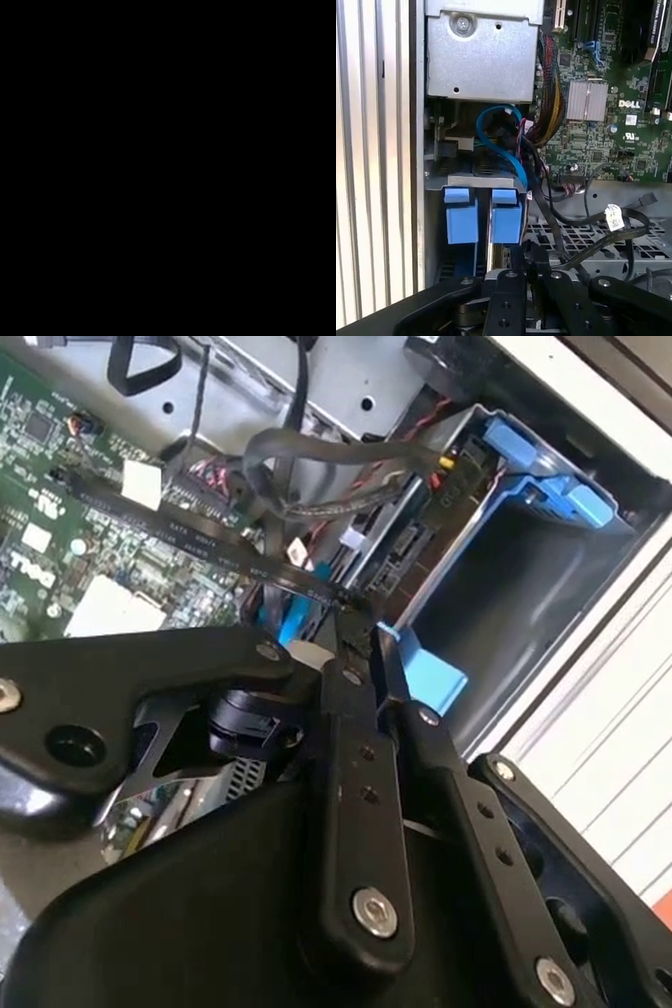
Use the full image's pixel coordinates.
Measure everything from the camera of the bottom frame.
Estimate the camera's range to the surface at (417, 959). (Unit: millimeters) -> Somewhere near 68 mm.
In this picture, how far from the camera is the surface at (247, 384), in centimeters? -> It's 29.4 cm away.
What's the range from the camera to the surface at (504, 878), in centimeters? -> Looks like 7.8 cm.
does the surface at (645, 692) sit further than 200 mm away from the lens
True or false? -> true
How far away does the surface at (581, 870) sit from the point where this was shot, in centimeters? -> 9.6 cm, roughly.
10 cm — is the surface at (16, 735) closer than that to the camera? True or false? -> true
